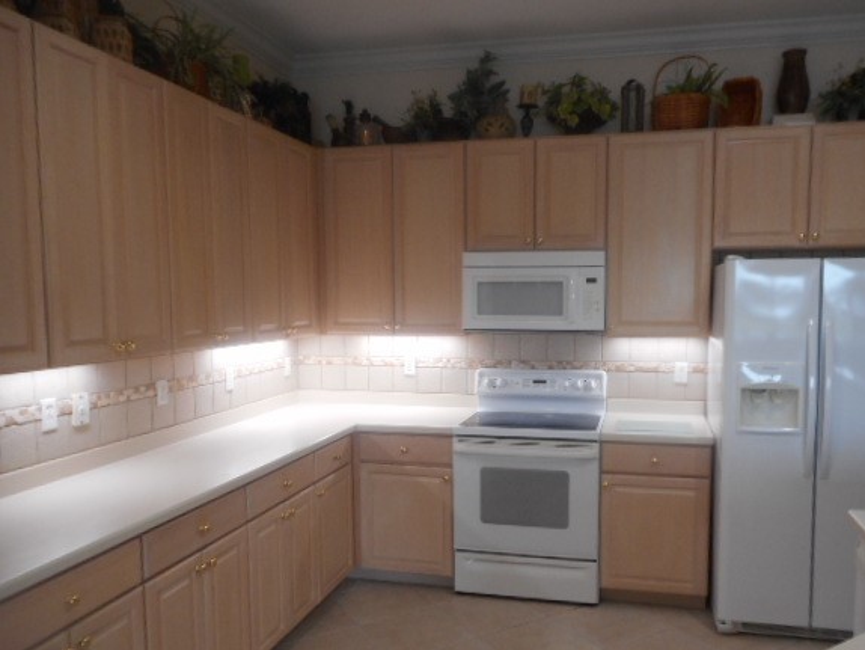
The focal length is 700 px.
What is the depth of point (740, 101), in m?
3.60
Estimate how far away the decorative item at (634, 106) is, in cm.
373.6
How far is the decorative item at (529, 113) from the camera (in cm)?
386.8
